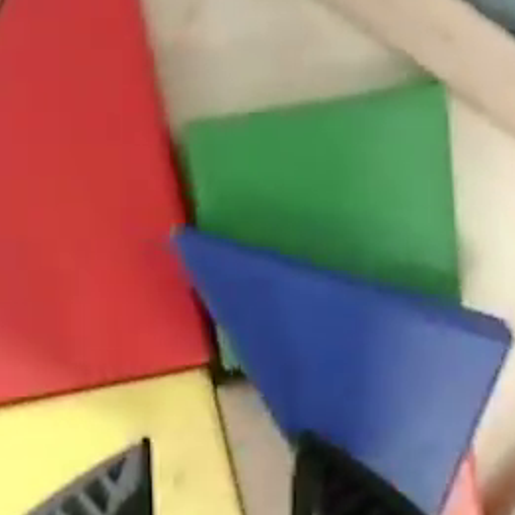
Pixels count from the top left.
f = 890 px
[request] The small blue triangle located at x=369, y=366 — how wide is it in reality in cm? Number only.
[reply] 2.4
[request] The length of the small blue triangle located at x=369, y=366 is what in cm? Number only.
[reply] 4.0
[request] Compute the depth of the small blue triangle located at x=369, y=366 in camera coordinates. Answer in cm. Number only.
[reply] 12.3
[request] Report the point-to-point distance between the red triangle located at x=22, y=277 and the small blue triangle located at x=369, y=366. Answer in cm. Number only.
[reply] 5.1
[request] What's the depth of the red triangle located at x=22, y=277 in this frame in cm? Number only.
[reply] 12.7
